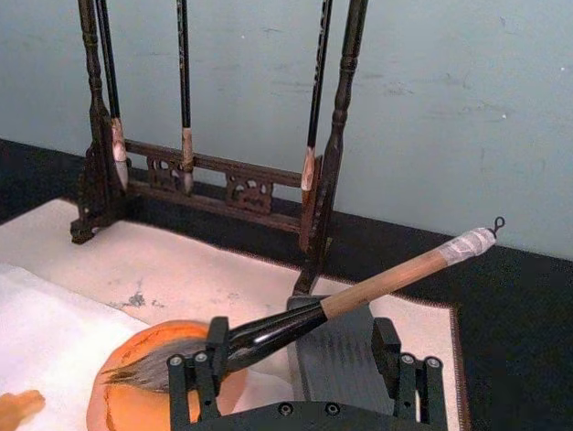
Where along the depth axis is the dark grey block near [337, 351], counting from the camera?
9.0 inches.
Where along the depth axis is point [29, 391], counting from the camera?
9.6 inches.
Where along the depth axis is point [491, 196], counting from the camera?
17.2 inches.
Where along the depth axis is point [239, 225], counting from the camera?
17.6 inches.
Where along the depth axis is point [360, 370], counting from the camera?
8.6 inches.
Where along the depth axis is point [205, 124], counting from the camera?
20.7 inches.
